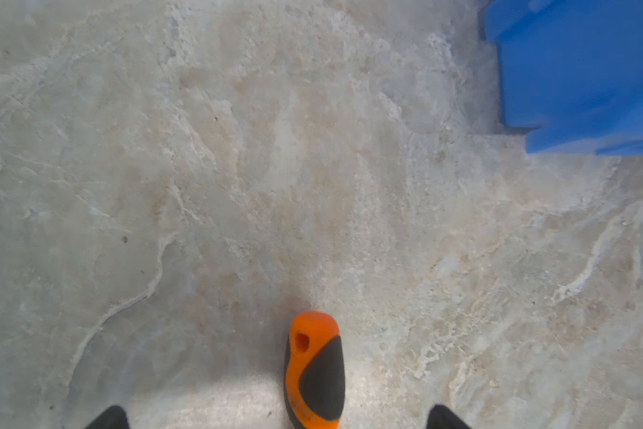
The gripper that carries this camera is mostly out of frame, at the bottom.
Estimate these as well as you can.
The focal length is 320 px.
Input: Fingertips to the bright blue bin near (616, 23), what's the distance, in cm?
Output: 17.3 cm.
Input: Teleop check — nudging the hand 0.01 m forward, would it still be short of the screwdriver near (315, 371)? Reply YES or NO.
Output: YES.
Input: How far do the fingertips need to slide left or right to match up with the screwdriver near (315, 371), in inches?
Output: Right 0.6 in.
